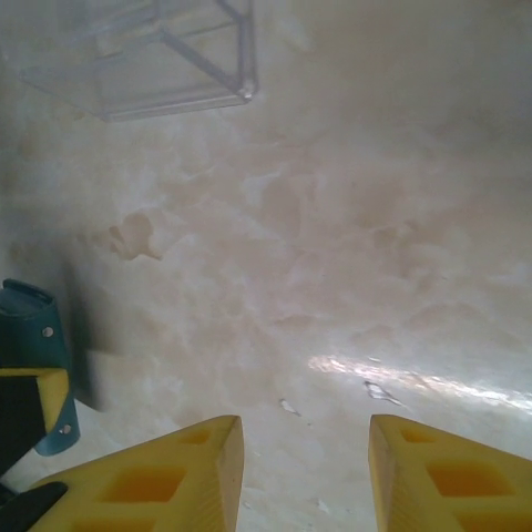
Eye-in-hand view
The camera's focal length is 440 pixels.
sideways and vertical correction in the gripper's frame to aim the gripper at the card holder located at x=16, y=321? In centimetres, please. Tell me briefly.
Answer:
You'd move 16.8 centimetres left and 6.4 centimetres down.
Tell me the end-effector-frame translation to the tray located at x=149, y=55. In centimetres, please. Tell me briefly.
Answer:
It's 7.5 centimetres left, 7.5 centimetres up and 16.6 centimetres forward.
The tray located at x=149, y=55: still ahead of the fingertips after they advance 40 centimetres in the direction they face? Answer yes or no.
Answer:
no
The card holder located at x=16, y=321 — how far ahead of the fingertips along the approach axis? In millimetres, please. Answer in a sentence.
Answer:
Measured along the approach axis, the fingertips are short of the card holder located at x=16, y=321 by 146 millimetres.
